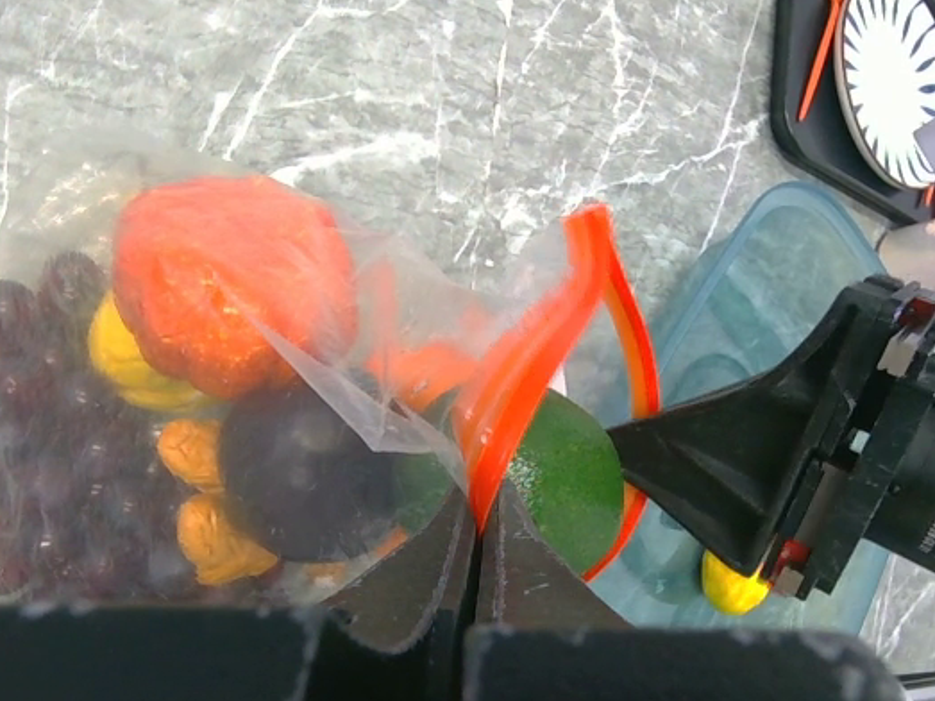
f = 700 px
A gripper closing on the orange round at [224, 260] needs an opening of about 74 mm.
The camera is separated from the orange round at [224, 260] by 216 mm.
